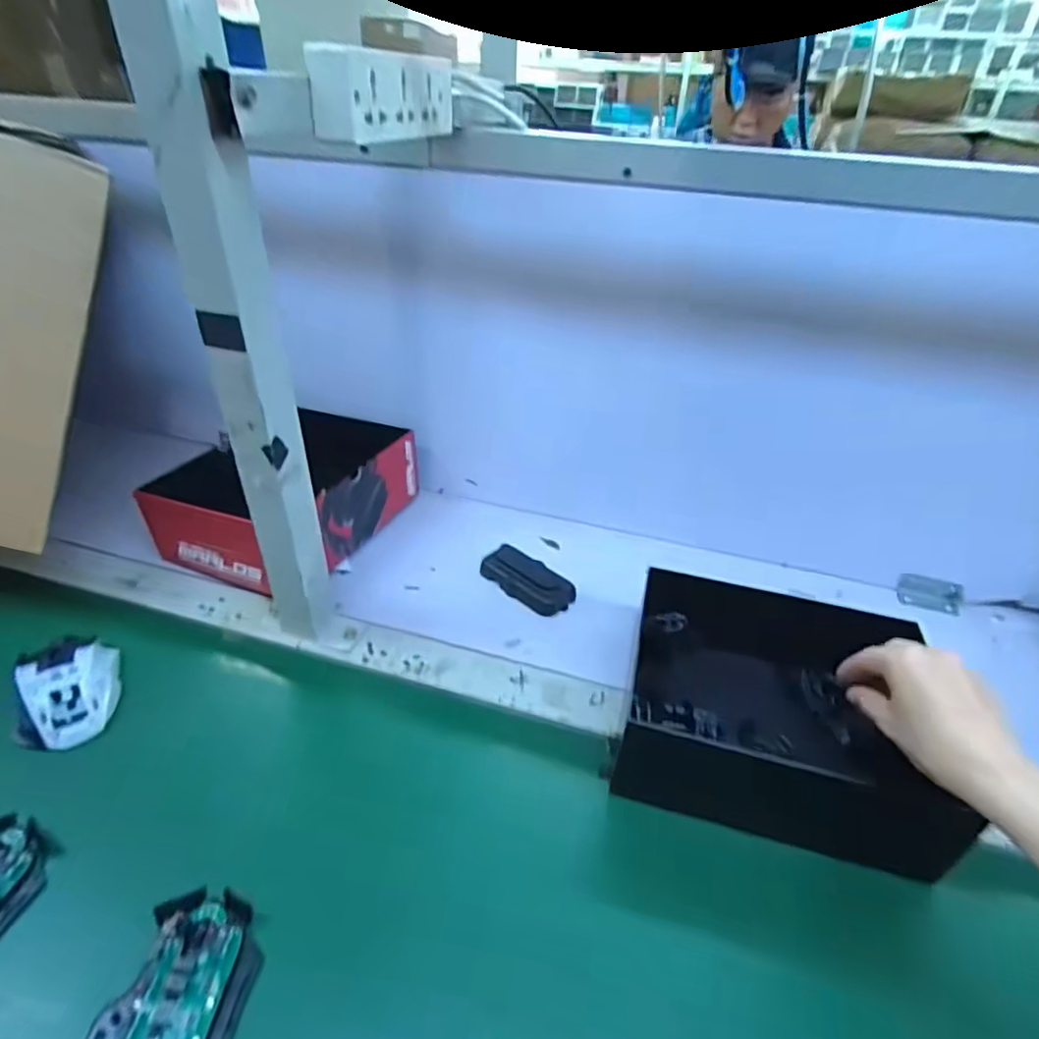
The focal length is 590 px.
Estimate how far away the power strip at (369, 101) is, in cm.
41.5
